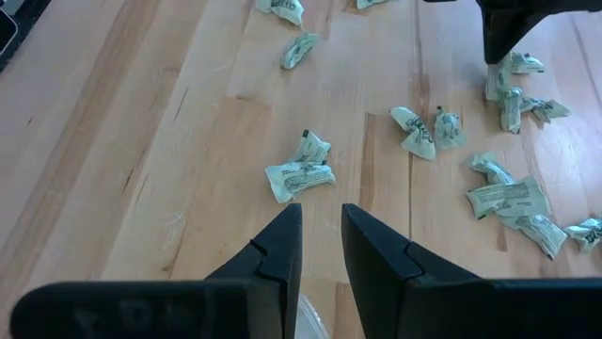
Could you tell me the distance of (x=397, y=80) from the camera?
31.2 centimetres

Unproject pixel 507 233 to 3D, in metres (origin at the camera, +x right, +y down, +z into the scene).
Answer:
(0.179, 0.056, 0.261)

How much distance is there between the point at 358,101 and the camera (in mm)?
296

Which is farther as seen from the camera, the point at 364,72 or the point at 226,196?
the point at 364,72

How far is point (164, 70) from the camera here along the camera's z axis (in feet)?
0.92

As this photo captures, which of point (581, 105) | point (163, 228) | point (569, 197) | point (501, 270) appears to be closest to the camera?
point (163, 228)

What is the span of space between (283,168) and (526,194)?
0.21 m

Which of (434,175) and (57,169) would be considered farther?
(434,175)

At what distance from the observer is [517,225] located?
259 mm

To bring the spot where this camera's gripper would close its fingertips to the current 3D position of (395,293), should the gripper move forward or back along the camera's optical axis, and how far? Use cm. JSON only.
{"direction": "back", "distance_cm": 4.3}

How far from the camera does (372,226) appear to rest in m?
0.09

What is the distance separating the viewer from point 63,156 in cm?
23.7

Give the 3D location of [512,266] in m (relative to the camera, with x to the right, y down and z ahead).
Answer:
(0.175, 0.081, 0.249)

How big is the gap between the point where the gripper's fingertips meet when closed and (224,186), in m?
0.15

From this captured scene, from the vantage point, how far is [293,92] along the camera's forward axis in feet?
0.95

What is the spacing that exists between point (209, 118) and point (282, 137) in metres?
0.07

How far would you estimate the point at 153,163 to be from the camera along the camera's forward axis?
0.803 ft

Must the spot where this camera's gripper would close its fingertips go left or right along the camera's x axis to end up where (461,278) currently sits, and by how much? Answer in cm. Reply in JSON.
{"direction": "right", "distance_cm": 2.2}

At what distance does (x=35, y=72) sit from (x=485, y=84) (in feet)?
1.42

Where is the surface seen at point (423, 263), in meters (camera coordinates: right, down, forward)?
(0.027, 0.021, 0.066)

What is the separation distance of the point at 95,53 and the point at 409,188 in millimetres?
308

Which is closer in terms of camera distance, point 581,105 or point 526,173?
point 526,173

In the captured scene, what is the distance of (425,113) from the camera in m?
0.30

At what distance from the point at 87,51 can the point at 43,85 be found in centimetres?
4.7

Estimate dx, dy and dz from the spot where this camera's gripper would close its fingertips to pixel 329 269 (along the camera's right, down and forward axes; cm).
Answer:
(1.3, 5.8, 12.1)

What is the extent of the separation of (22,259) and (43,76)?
15.5cm

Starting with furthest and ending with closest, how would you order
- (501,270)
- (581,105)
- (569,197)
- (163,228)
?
(581,105)
(569,197)
(501,270)
(163,228)
